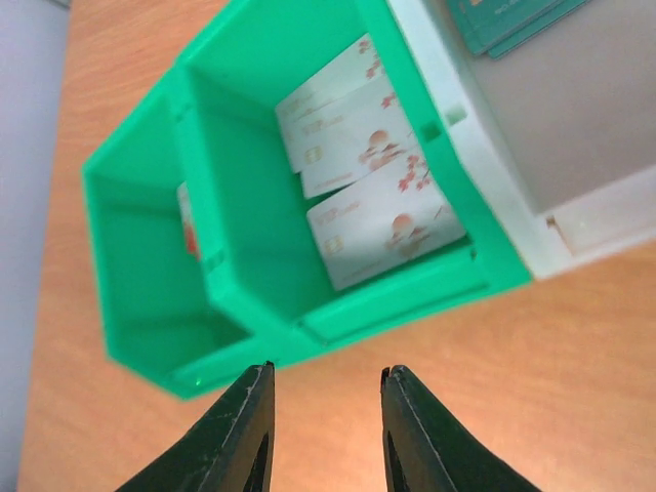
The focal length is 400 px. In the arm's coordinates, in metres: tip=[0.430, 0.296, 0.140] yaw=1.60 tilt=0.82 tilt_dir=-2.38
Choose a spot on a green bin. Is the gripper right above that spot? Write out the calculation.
Green bin: pixel (390, 297)
Where the gripper would land: (480, 337)
Offset right in the picture ~ -0.026 m
Offset up in the picture ~ 0.020 m
Picture right, in the arm's axes = (cos(yaw), sin(yaw)) = (cos(1.60), sin(1.60)) = (-0.029, 1.000)
Picture up, in the arm's axes = (-sin(yaw), cos(yaw)) = (-1.000, -0.029)
Move = offset right * picture right + offset up * picture up = -0.026 * (-0.029, 1.000) + 0.020 * (-1.000, -0.029) = (-0.019, -0.027) m
Goal = tip + move = (0.430, 0.296) + (-0.019, -0.027) = (0.411, 0.269) m
Distance to move = sqrt((-0.019)**2 + (-0.027)**2) = 0.033 m
Lined up (within 0.02 m)? 0.033 >= 0.02, so no
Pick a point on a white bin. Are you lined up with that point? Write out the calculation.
White bin: pixel (574, 154)
Where the gripper would land: (480, 337)
Offset right in the picture ~ 0.045 m
Offset up in the picture ~ 0.084 m
Picture right, in the arm's axes = (cos(yaw), sin(yaw)) = (cos(1.60), sin(1.60)) = (-0.029, 1.000)
Picture up, in the arm's axes = (-sin(yaw), cos(yaw)) = (-1.000, -0.029)
Move = offset right * picture right + offset up * picture up = 0.045 * (-0.029, 1.000) + 0.084 * (-1.000, -0.029) = (-0.085, 0.043) m
Goal = tip + move = (0.430, 0.296) + (-0.085, 0.043) = (0.345, 0.339) m
Distance to move = sqrt((-0.085)**2 + 0.043**2) = 0.095 m
Lined up (within 0.02 m)? 0.095 >= 0.02, so no
